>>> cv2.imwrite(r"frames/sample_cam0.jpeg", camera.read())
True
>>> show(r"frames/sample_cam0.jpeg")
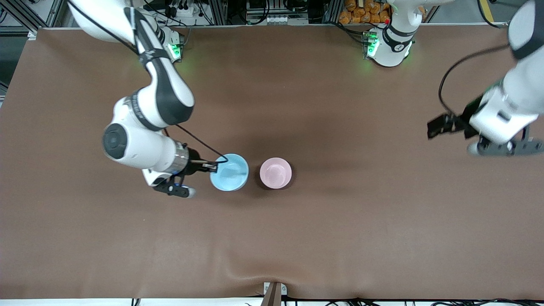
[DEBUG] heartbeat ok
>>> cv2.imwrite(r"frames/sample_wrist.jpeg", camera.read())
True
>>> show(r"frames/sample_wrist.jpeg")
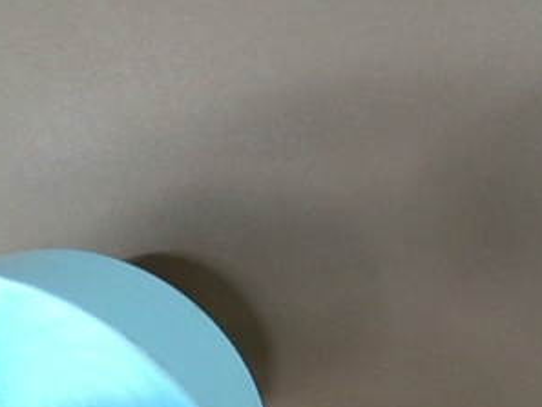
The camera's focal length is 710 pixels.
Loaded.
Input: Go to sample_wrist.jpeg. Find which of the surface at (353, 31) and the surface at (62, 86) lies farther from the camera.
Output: The surface at (62, 86)
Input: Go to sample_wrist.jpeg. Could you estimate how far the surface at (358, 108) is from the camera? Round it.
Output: 13 inches
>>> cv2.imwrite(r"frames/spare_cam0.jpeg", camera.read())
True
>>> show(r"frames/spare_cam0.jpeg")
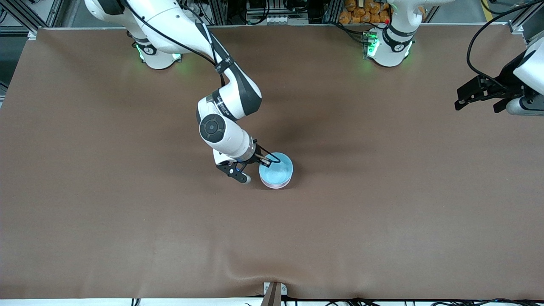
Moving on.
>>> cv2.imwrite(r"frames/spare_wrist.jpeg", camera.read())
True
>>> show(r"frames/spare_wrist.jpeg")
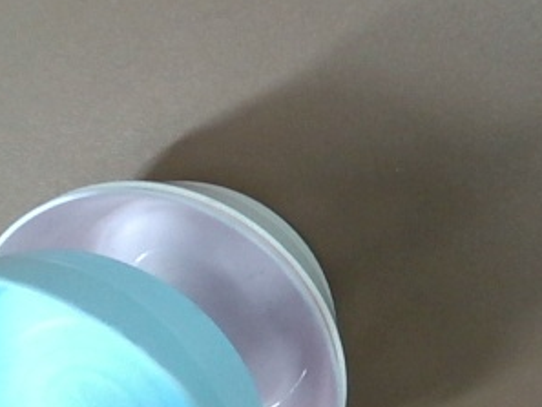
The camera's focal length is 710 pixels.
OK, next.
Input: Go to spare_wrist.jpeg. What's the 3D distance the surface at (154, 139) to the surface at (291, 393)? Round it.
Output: 4 inches
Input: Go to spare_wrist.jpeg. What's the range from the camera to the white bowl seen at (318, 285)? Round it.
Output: 9 inches
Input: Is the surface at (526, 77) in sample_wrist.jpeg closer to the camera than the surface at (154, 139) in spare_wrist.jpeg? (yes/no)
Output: No
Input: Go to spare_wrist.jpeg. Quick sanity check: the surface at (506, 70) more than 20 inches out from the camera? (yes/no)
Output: No
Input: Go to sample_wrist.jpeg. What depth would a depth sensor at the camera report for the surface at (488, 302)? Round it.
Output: 13 inches
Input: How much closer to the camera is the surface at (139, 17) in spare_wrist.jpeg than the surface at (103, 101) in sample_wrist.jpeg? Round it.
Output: 6 inches
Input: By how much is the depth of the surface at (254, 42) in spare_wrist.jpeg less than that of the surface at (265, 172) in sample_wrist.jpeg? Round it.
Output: 5 inches
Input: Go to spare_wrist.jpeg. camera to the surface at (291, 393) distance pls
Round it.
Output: 10 inches
